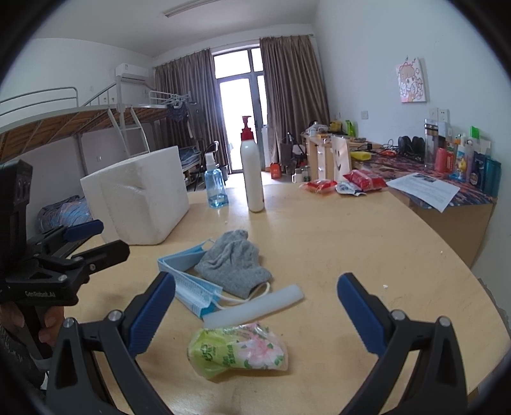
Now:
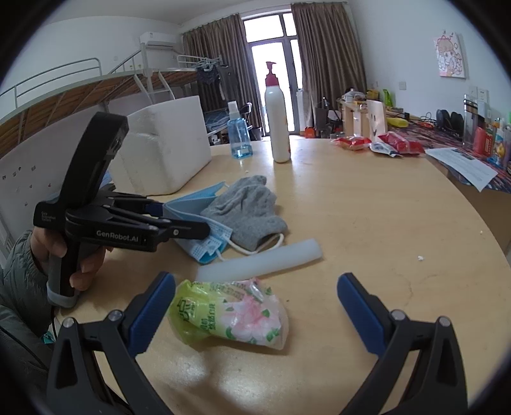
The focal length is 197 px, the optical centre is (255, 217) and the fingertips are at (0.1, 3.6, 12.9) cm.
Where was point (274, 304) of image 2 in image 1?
[274, 338]
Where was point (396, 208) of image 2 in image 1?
[363, 247]
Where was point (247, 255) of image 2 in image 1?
[241, 303]
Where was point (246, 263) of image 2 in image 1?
[243, 309]
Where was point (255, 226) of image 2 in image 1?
[246, 278]
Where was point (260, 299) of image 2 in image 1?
[264, 336]
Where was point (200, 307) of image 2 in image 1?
[220, 348]
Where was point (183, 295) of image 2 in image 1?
[203, 341]
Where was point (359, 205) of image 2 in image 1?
[330, 249]
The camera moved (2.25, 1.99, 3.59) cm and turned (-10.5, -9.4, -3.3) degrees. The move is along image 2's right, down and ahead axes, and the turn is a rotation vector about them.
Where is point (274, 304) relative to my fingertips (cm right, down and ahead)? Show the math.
Match in image 1: (274, 338)
Lens distortion: large, but it mostly cancels out here
Without the rotation = (274, 338) rotated by (10.5, 9.4, 3.3) degrees = (299, 297)
Parallax in x = 299 - 274 = 25 px
Pixels from centre = 299 - 255 = 44 px
Depth = (focal length * move right - pixels from centre * move ahead) / parallax = (197 * 2.25 - 44 * 3.59) / 25 = (443.25 - 157.96) / 25 = 285.29 / 25 = 11.4 cm
Right of the camera ~ 1.2 cm
Down from the camera ~ 5.4 cm
Offset = (right, down, depth) - fingertips = (1.2, 5.4, 11.4) - (0.1, 3.6, 12.9) = (1.1, 1.8, -1.5) cm
Would the fingertips close on that exact spot? maybe
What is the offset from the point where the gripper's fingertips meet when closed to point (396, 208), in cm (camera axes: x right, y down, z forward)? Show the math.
Match in image 1: (363, 247)
Lens distortion: too large to triangulate
Depth by eye ~ 19.7 cm
Right of the camera ~ 17.5 cm
Down from the camera ~ -1.1 cm
Offset = (right, down, depth) - fingertips = (17.5, -1.1, 19.7) - (0.1, 3.6, 12.9) = (17.4, -4.7, 6.8) cm
Would the fingertips close on that exact spot? no
